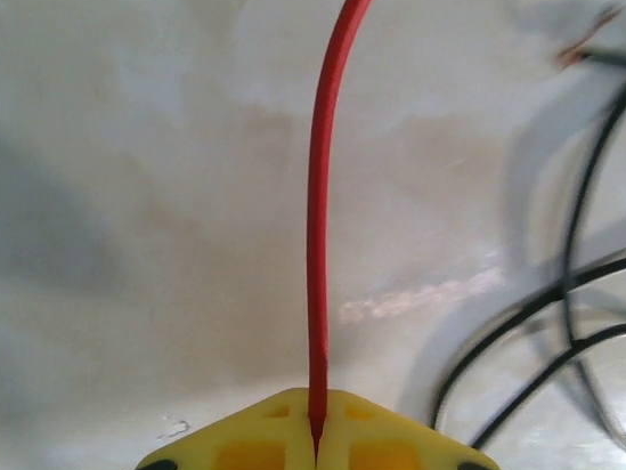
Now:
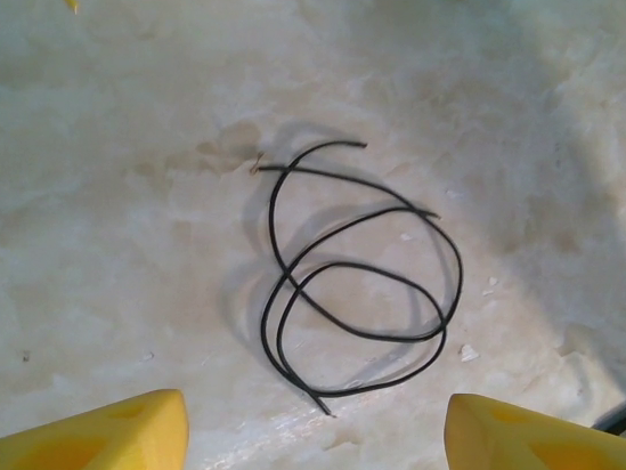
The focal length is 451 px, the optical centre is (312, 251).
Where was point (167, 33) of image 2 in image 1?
out of view
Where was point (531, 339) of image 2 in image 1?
out of view
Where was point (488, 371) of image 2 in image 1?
out of view
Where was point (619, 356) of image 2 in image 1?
out of view
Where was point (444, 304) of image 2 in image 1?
out of view
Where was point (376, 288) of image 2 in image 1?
out of view
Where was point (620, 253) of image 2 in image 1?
out of view
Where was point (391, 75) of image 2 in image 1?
out of view
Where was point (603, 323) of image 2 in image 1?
out of view
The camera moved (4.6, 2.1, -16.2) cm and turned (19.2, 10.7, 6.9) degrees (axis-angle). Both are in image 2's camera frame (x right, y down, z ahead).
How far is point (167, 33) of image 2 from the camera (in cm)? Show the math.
In image 1: out of view, so can't triangulate
Depth ≈ 25.4 cm
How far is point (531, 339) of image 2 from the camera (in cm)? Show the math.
In image 1: out of view, so can't triangulate
Depth ≈ 34.6 cm
